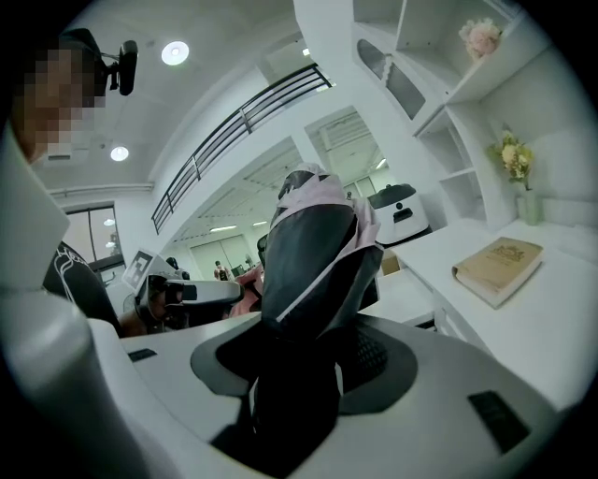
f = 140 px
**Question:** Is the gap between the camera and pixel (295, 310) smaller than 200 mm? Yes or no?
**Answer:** Yes.

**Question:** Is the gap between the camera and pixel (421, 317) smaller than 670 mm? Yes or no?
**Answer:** Yes.

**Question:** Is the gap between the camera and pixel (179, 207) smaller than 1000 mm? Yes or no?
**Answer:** No.

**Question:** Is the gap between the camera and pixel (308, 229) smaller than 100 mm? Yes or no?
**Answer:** Yes.

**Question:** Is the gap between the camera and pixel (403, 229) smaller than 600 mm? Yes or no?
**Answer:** No.

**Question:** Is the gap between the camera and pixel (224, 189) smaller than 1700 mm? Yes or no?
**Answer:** No.

